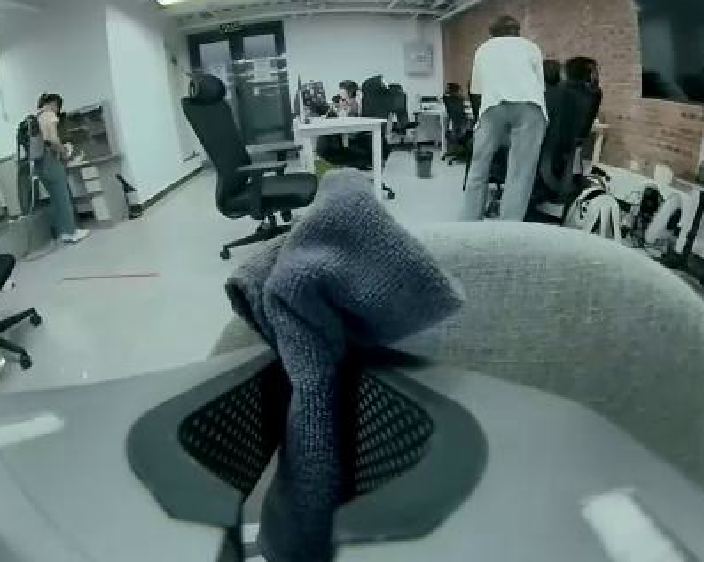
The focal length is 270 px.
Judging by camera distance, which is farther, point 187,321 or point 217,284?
point 217,284

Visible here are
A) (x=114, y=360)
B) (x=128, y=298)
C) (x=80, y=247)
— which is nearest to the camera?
(x=114, y=360)

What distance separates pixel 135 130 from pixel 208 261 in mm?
2177

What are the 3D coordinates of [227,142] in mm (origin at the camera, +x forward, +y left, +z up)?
(1231, 681, 742)

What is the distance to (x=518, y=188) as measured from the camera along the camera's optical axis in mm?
1271

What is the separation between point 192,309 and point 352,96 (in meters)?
2.860

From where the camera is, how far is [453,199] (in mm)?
2272

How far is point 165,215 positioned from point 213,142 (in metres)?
1.638

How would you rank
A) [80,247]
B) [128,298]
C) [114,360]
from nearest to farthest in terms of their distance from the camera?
[114,360], [128,298], [80,247]

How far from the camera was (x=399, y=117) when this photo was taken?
153.22 inches

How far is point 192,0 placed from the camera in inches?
78.52

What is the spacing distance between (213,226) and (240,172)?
1148 millimetres

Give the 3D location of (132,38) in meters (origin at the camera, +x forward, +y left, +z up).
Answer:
(1.593, 2.490, 2.635)

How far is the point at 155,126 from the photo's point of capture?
97.26 inches

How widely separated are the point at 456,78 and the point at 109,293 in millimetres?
5349

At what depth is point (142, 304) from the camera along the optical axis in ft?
3.940

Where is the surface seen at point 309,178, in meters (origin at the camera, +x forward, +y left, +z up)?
(1.475, 0.246, 0.601)

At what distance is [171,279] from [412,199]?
78.52 inches

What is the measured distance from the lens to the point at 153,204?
257.0 cm

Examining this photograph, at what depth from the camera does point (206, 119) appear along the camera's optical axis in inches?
41.57

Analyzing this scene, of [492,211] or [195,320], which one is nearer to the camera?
[195,320]

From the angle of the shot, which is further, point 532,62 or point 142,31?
point 142,31

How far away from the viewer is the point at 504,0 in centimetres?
208.7
